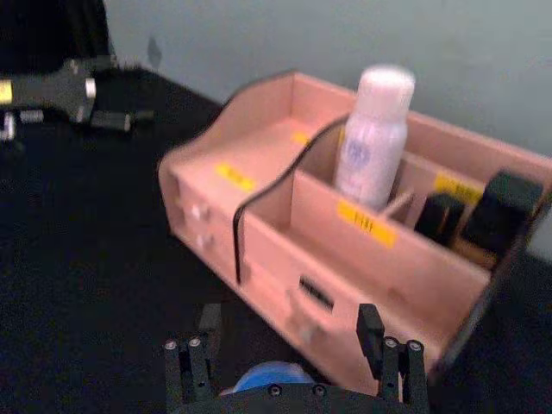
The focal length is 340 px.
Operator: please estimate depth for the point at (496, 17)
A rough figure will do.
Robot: 31 centimeters.
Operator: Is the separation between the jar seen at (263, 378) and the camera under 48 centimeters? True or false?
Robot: True.
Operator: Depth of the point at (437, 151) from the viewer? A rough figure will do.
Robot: 30 centimeters.
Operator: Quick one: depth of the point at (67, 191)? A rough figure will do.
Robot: 43 centimeters.
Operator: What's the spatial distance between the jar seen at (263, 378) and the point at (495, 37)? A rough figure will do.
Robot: 36 centimeters.
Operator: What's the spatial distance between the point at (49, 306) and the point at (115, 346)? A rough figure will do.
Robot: 8 centimeters.
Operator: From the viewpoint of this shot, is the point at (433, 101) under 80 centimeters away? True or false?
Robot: True.
